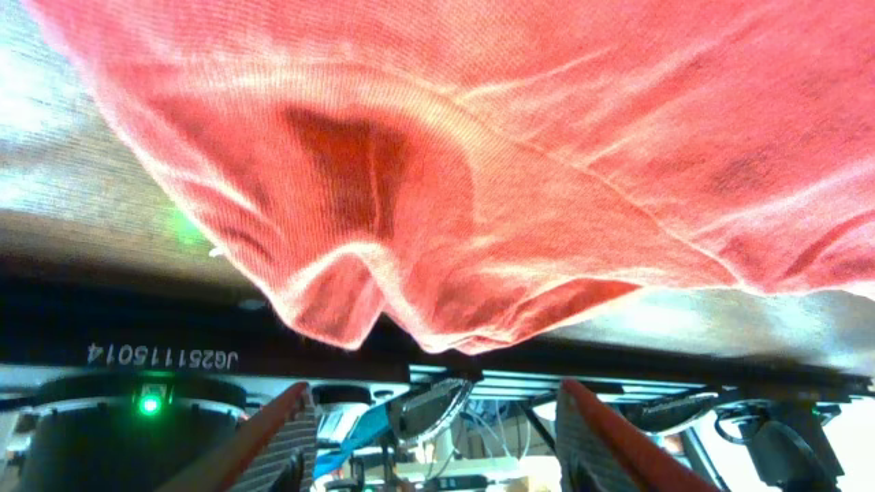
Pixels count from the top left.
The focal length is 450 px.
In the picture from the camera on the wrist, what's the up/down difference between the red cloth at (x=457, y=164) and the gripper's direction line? up: 4.2 cm
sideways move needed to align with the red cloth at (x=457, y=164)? right: 0.6 cm
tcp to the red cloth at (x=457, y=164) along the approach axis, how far 3.7 cm
